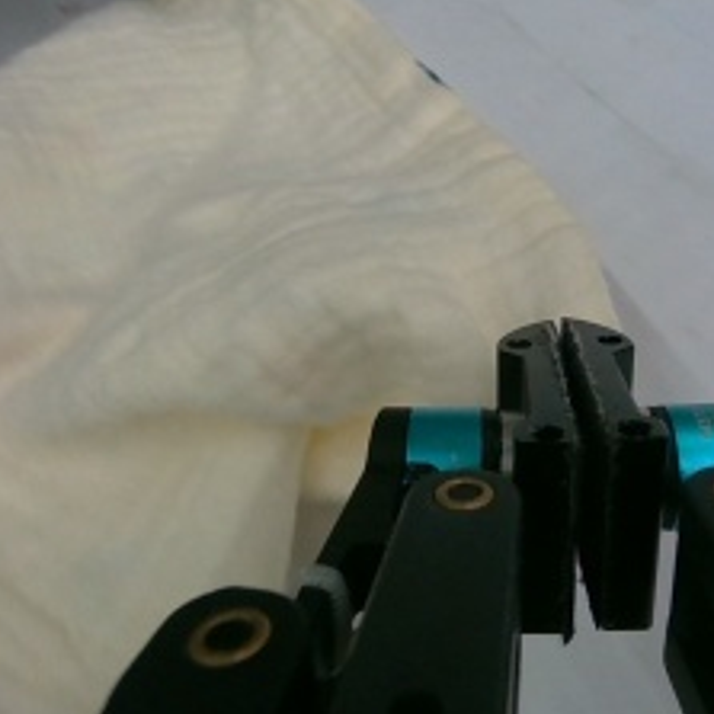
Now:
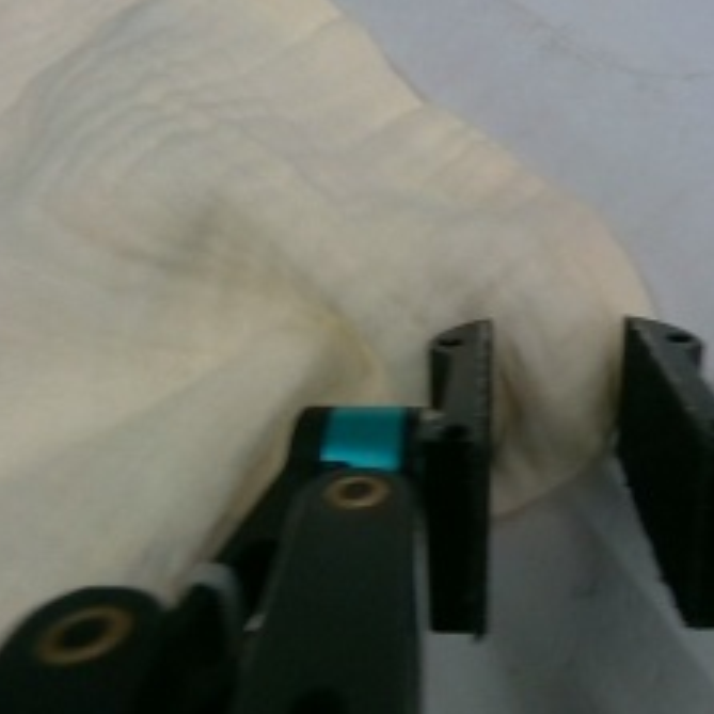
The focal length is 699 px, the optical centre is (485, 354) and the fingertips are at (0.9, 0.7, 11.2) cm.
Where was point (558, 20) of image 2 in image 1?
[679, 151]
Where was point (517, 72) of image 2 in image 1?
[643, 191]
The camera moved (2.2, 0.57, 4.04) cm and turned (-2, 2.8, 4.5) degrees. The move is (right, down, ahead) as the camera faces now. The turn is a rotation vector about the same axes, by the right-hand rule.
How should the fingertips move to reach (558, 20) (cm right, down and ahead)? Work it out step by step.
In image 1: (679, 151)
Lens distortion: small
With the camera's turn undone = (679, 151) rotated by (2, -2.8, -4.5) degrees = (627, 114)
Disparity in y = 114 - 20 = 94 px
Pixels from centre = 114 - 354 = -240 px
Depth = (focal length · move down - pixels from centre · move ahead) / disparity = (699 · 0.57 - (-240) · 4.04) / 94 = (398.43 - (-969.6)) / 94 = 1368.03 / 94 = 14.6 cm
Right of the camera = (x - centre x) · depth / focal length = (558 - 485) · 14.6 / 699 = 1.5 cm
Down from the camera = (y - centre y) · depth / focal length = (20 - 354) · 14.6 / 699 = -7.0 cm
From the fingertips = (right, down, depth) - fingertips = (1.5, -7.0, 14.6) - (0.9, 0.7, 11.2) = (0.6, -7.7, 3.4) cm
Would closing now pinch that exact spot? no
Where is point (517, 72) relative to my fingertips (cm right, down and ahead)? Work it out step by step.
In image 1: (643, 191)
Lens distortion: small
With the camera's turn undone = (643, 191) rotated by (2, -2.8, -4.5) degrees = (595, 156)
Disparity in y = 156 - 72 = 84 px
Pixels from centre = 156 - 354 = -198 px
Depth = (focal length · move down - pixels from centre · move ahead) / disparity = (699 · 0.57 - (-198) · 4.04) / 84 = (398.43 - (-799.92)) / 84 = 1198.35 / 84 = 14.3 cm
Right of the camera = (x - centre x) · depth / focal length = (517 - 485) · 14.3 / 699 = 0.7 cm
Down from the camera = (y - centre y) · depth / focal length = (72 - 354) · 14.3 / 699 = -5.8 cm
From the fingertips = (right, down, depth) - fingertips = (0.7, -5.8, 14.3) - (0.9, 0.7, 11.2) = (-0.2, -6.5, 3.1) cm
Would closing now pinch that exact spot? no
